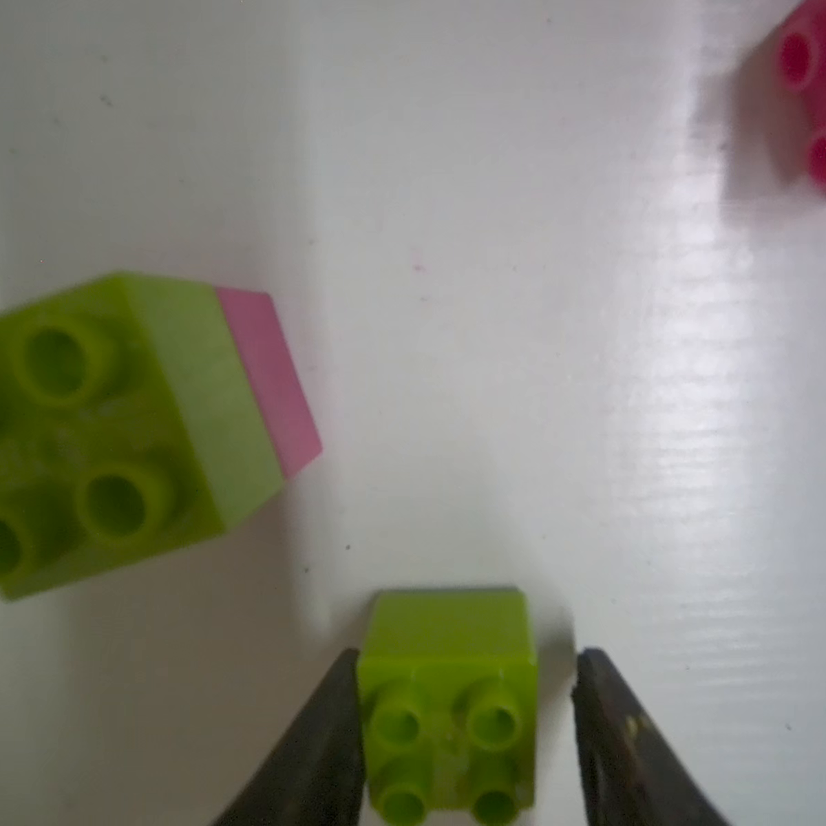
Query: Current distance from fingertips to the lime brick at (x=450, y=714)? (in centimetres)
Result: 1.5 centimetres
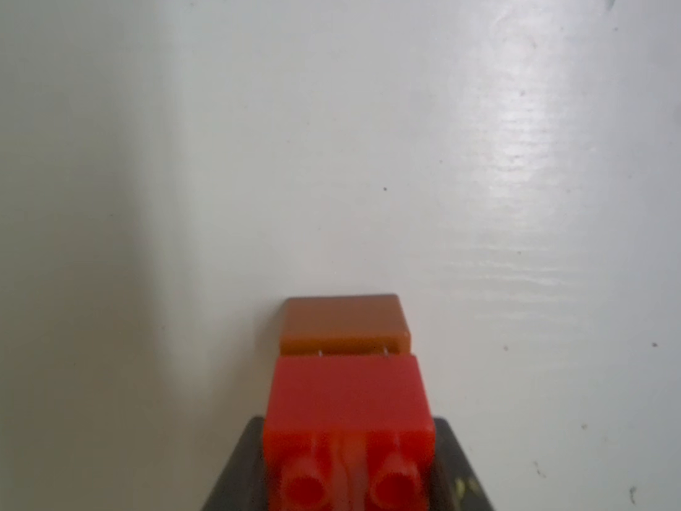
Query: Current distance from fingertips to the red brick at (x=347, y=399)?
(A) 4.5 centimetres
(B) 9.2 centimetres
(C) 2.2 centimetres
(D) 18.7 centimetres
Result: C
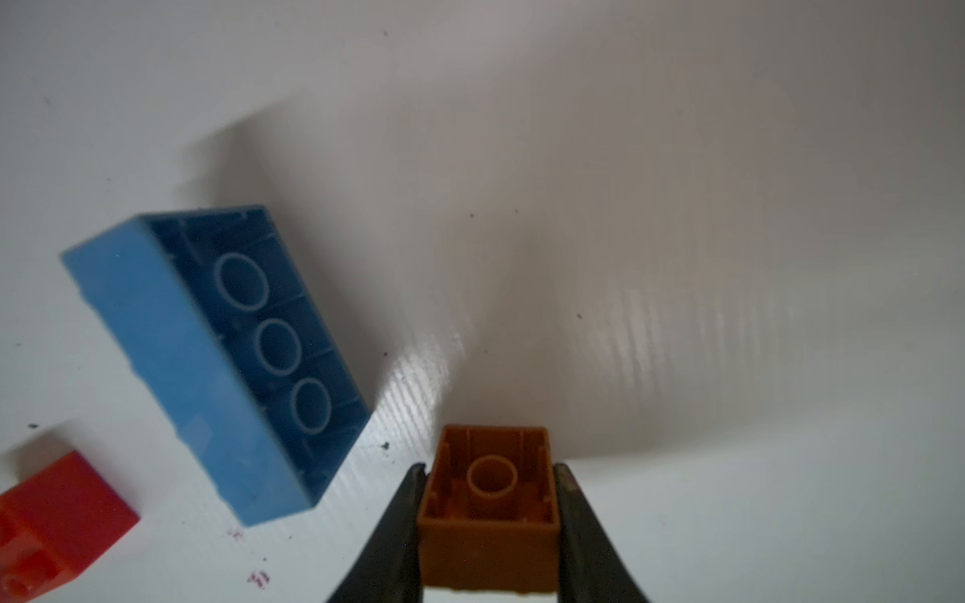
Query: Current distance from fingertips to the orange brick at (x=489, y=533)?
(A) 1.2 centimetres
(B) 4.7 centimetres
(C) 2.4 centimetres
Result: C
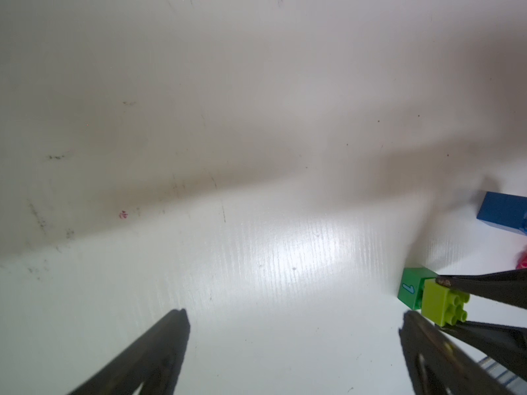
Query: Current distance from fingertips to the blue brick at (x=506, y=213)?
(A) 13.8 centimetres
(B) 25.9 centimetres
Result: B
